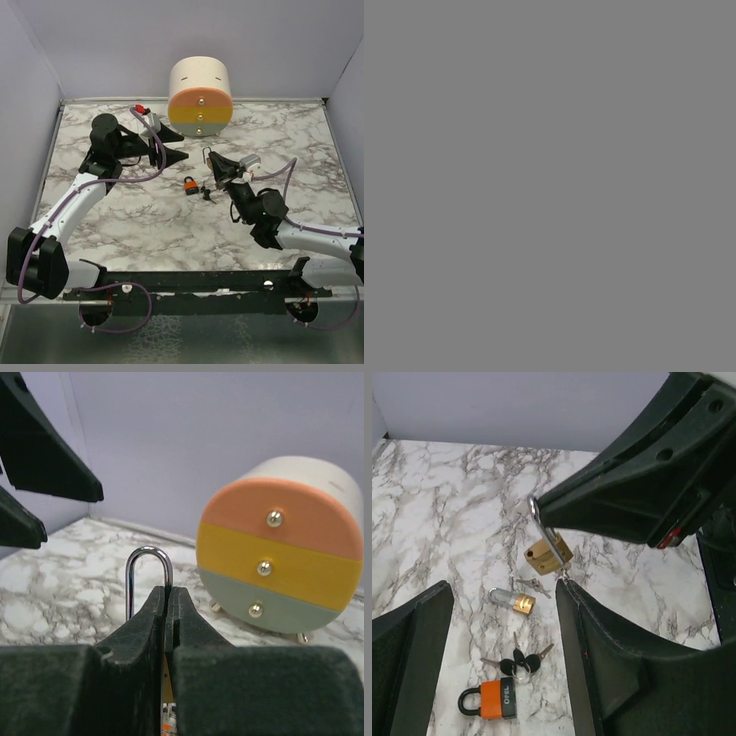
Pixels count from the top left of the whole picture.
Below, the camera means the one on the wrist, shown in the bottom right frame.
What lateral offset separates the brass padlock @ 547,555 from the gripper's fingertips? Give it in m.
0.027m to the right

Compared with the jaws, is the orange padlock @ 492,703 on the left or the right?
Left

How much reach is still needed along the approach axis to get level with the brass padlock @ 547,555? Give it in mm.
Roughly 54mm

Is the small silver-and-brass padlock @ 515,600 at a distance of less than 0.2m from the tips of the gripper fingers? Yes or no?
No

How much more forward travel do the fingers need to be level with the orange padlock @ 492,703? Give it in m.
Roughly 0.016m

